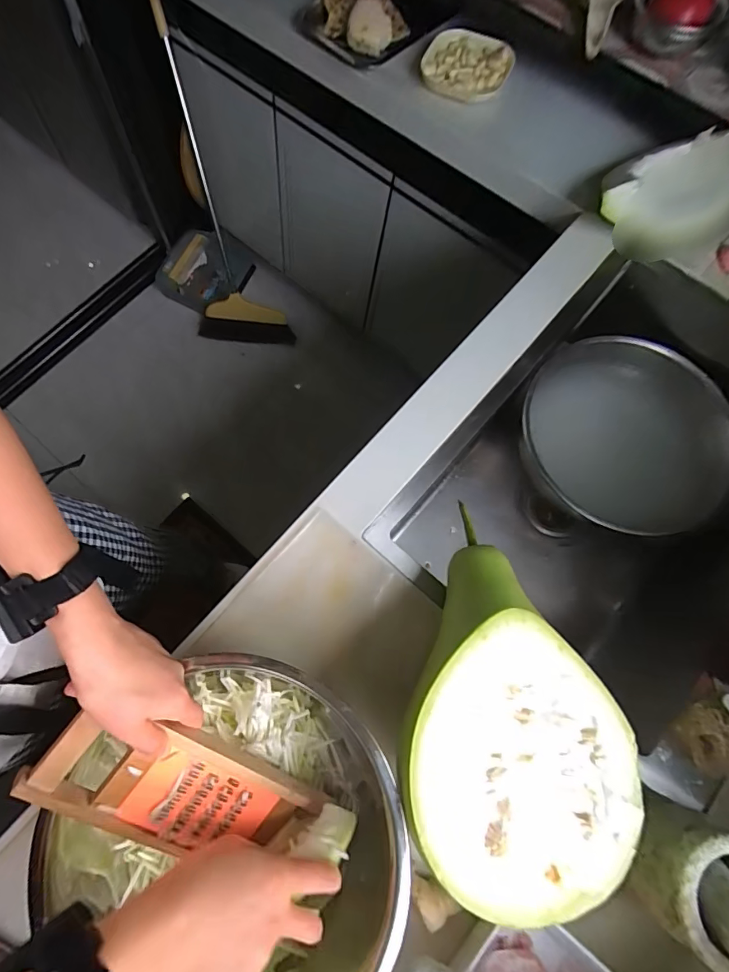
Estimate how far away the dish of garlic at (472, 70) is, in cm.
71.9
